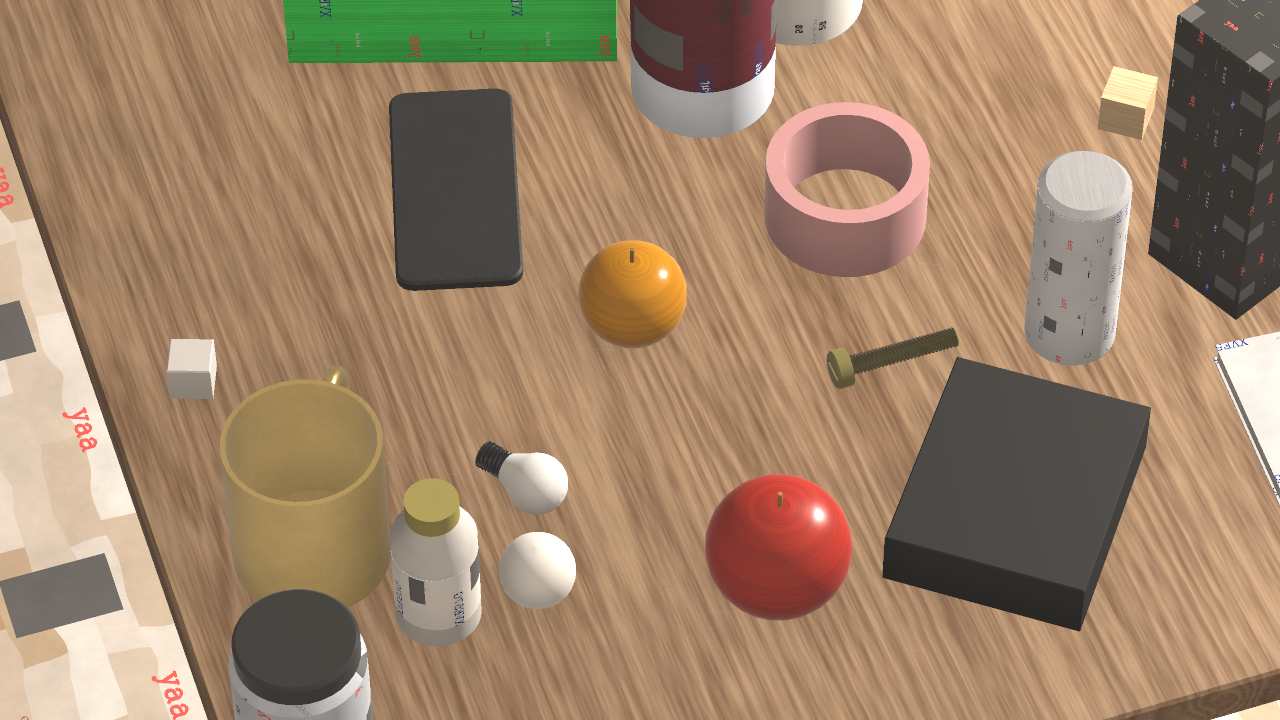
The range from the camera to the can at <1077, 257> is 2.56 m.
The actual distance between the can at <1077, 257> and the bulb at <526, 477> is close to 0.33 m.
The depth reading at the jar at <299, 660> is 2.34 m.
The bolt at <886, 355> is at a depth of 2.62 m.
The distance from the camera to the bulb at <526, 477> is 2.54 m.
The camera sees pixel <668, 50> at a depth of 2.70 m.
